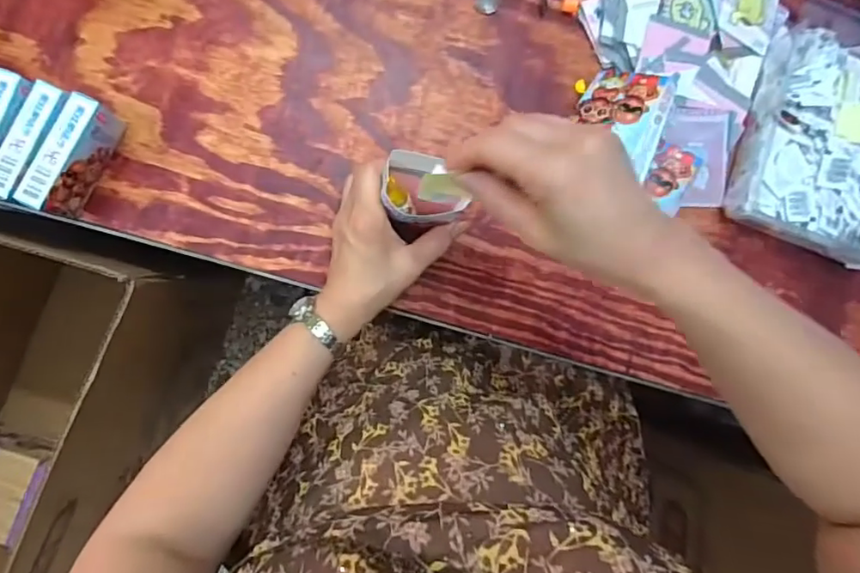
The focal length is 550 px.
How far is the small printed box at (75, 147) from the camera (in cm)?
44.0
